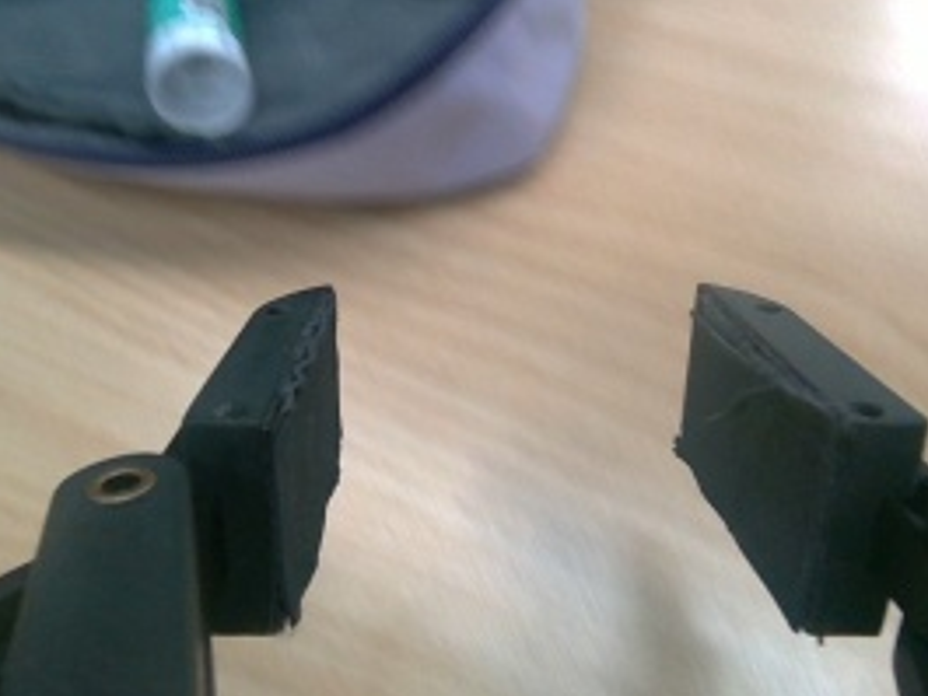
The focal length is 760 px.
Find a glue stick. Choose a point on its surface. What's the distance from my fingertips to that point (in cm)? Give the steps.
Where the fingertips would meet: pixel (510, 344), depth ≈ 11.2 cm
Glue stick: pixel (190, 15), depth ≈ 19.6 cm
Ahead = object depth - fingertip depth = 19.6 - 11.2 = 8.4 cm
Right of the fingertips ≈ -7.6 cm
Down from the fingertips ≈ -8.0 cm
Total distance = √(ahead² + right² + down²) = √(8.4² + (-7.6)² + (-8.0)²) = 13.9 cm
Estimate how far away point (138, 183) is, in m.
0.204
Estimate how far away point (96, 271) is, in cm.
18.4
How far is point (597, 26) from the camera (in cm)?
23.3
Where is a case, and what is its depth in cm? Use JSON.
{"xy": [446, 127], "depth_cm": 17.1}
